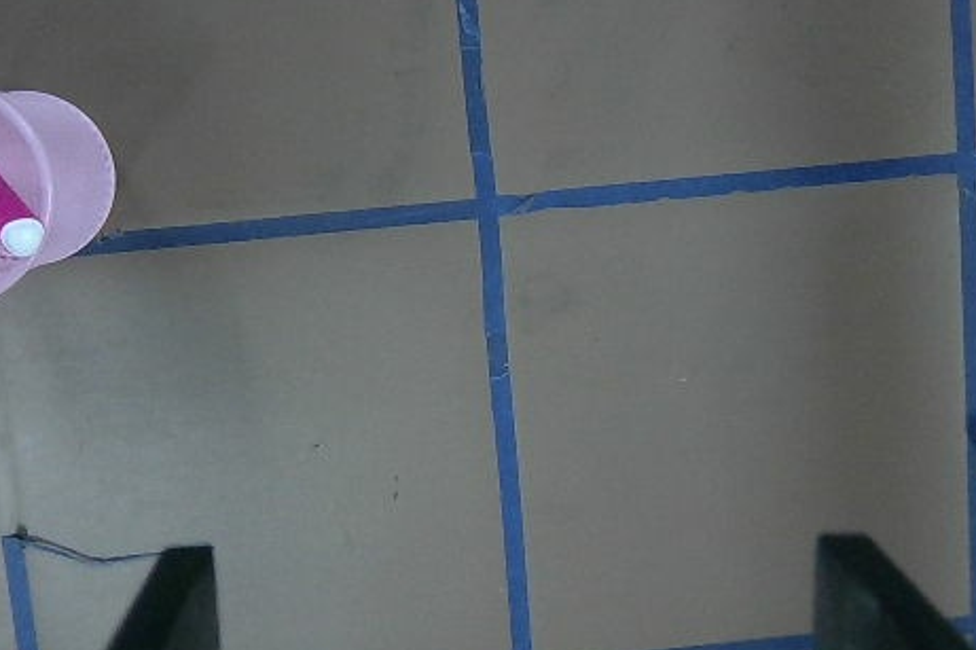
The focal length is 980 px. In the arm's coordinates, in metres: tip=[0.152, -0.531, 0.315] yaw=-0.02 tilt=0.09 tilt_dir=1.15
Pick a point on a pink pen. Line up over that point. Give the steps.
Pink pen: pixel (20, 229)
Where the gripper would land: (441, 304)
Gap right in the picture ≈ -0.156 m
Gap up in the picture ≈ 0.046 m
Picture right, in the arm's axes = (cos(yaw), sin(yaw)) = (cos(-0.02), sin(-0.02)) = (1.000, -0.020)
Picture up, in the arm's axes = (-sin(yaw), cos(yaw)) = (0.020, 1.000)
Move = gap right × picture right + gap up × picture up = -0.156 × (1.000, -0.020) + 0.046 × (0.020, 1.000) = (-0.155, 0.049) m
Target = tip + move = (0.152, -0.531) + (-0.155, 0.049) = (-0.003, -0.482) m
Length of the move = √((-0.155)² + 0.049²) = 0.163 m
Lined up already (within 0.02 m)? 0.163 ≥ 0.02, so no
